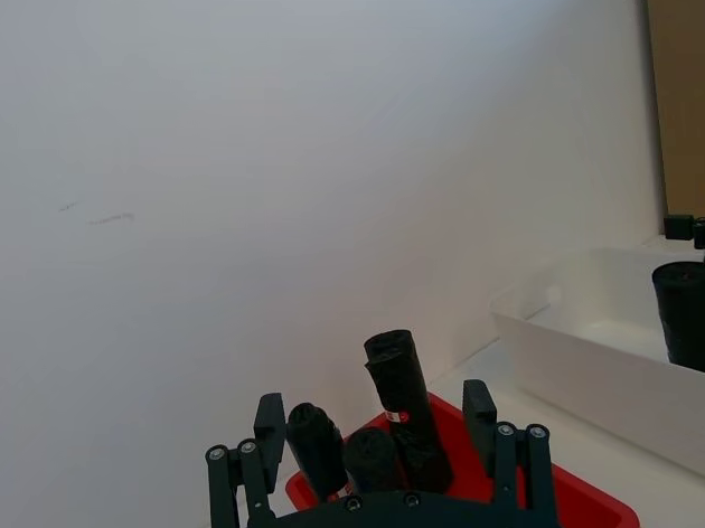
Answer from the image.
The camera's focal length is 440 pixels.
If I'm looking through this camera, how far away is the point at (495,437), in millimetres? 156 millimetres.
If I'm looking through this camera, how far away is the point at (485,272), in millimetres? 644 millimetres.
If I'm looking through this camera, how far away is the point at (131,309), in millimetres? 440 millimetres.
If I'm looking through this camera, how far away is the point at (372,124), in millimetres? 539 millimetres.
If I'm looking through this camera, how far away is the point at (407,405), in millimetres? 415 millimetres.
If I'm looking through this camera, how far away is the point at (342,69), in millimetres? 515 millimetres.
